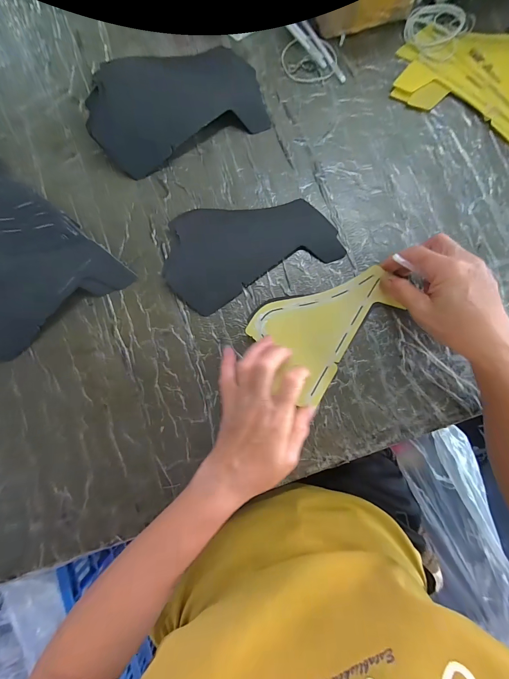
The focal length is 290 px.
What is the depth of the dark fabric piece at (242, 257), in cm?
33.5
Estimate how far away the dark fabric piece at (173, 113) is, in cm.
34.0
